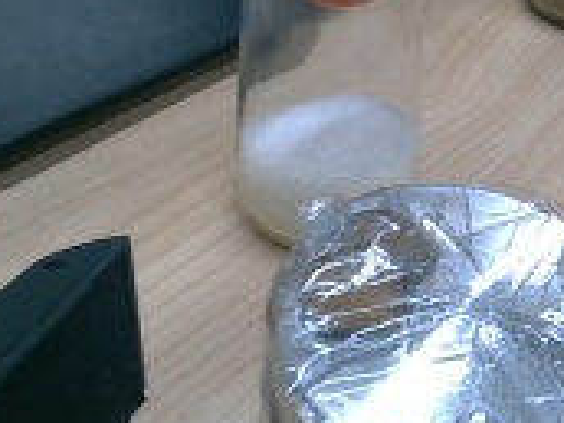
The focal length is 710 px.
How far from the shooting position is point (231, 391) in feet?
0.687

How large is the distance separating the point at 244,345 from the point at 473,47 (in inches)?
8.64

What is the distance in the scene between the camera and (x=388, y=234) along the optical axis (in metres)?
0.106

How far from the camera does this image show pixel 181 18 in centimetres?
35.0

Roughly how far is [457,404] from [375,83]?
0.134 meters

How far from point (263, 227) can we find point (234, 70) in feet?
0.391

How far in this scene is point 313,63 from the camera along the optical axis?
0.662 feet

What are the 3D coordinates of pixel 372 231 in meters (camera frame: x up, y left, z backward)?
(-0.003, -0.014, -0.107)

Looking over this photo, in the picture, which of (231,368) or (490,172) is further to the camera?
(490,172)

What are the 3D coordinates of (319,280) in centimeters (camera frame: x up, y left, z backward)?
(-1.0, -0.6, -10.1)

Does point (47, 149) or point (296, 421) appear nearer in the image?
point (296, 421)

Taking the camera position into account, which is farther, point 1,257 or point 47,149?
point 47,149

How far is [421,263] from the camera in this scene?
0.335ft

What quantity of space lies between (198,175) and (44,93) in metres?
0.074

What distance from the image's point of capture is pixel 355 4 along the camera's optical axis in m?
0.186

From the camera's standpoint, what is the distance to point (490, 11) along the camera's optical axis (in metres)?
0.392

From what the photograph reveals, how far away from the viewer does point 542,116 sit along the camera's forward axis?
0.317 metres
